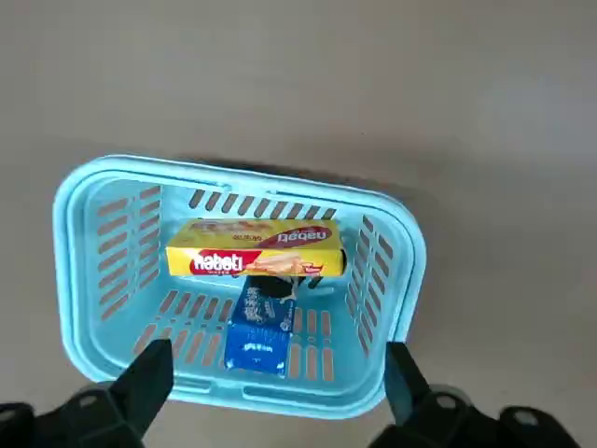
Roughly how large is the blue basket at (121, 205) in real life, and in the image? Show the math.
Physical size ≈ 32.1 cm
Opposite edges: (56, 263), (412, 314)
Size in pixels = √((412 - 56)² + (314 - 263)²) = 360 px
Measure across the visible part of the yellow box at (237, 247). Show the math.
Physical size ≈ 19.7 cm
Opposite edges: (166, 247), (342, 247)
Size in pixels = 342 - 166 = 176 px
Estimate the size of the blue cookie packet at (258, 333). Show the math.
Physical size ≈ 8.8 cm
Opposite edges: (253, 370), (265, 288)
Size in pixels = √((265 - 253)² + (370 - 288)²) = 83 px
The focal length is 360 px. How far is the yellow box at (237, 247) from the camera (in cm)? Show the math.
Distance from the camera = focal length × physical size / size in pixels = 360 × 19.7 / 176 = 40.3 cm
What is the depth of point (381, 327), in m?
0.354
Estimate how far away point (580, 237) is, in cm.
48.5
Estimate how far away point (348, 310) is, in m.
0.478
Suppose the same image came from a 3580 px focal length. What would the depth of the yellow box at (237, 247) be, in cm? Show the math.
Distance from the camera = focal length × physical size / size in pixels = 3580 × 19.7 / 176 = 400.7 cm
